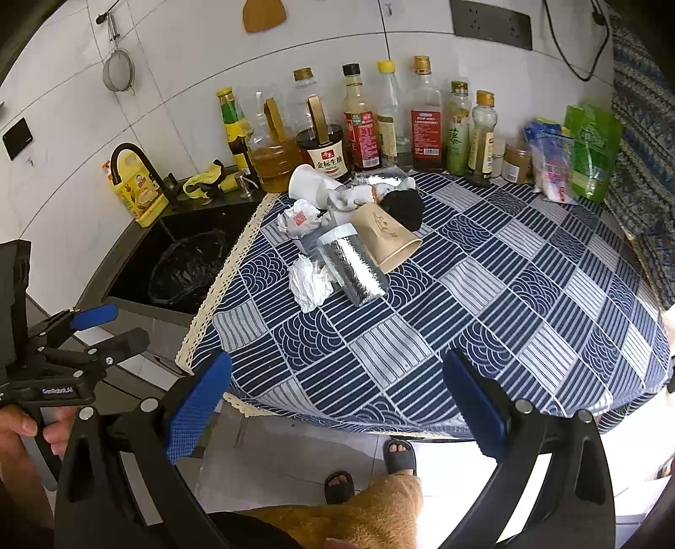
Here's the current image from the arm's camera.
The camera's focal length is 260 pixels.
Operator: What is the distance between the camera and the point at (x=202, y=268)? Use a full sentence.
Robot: From the viewpoint of this photo, the point at (x=202, y=268) is 689mm away.
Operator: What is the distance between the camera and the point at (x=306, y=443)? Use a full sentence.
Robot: From the viewpoint of this photo, the point at (x=306, y=443) is 973mm away.
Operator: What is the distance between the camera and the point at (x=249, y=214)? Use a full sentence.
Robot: From the viewpoint of this photo, the point at (x=249, y=214) is 589mm away.
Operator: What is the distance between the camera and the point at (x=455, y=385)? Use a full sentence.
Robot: From the viewpoint of this photo, the point at (x=455, y=385) is 95mm away.
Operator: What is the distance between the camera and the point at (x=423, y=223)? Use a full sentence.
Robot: From the viewpoint of this photo, the point at (x=423, y=223) is 408mm away.
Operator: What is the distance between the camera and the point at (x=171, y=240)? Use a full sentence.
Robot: From the viewpoint of this photo, the point at (x=171, y=240) is 715mm away.
